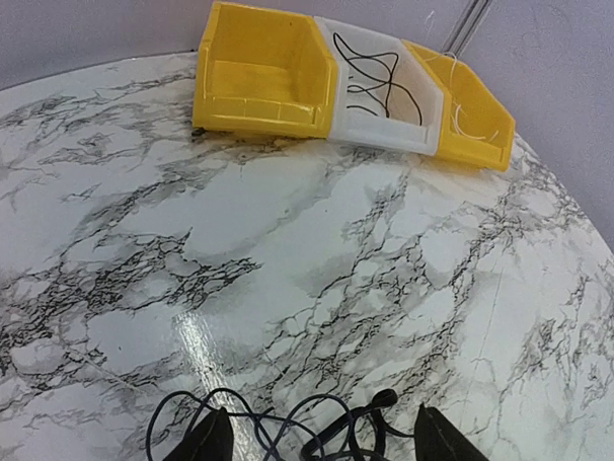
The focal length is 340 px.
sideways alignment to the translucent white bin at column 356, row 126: Right: 3.1 cm.
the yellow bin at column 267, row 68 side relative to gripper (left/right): Left.
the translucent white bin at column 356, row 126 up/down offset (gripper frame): Up: 6.6 cm.
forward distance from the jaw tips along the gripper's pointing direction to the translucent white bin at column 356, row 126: 25.6 cm.
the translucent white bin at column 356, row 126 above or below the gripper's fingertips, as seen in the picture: Above.
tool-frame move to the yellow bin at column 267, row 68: Left: 6.7 cm, then up: 13.3 cm, then forward: 37.7 cm.
